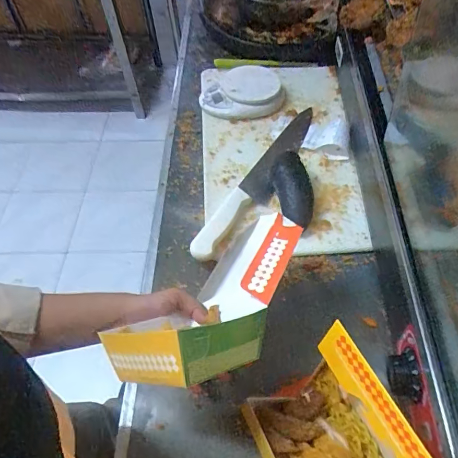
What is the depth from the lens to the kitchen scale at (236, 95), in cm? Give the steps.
Opposite edges: (199, 94), (285, 94)
Physical size across the line of sight ≈ 15.5 cm
Apparent size = 285 - 199 = 86 px
Focal length ≈ 410 px
Depth = focal length * physical size / apparent size = 410 * 15.5 / 86 = 73.9 cm
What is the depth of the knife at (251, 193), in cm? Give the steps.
Opposite edges: (313, 114), (192, 256)
Physical size across the line of sight ≈ 28.7 cm
Apparent size = sqrt((313 - 192)^2 + (256 - 114)^2) = 187 px
Depth = focal length * physical size / apparent size = 410 * 28.7 / 187 = 62.9 cm
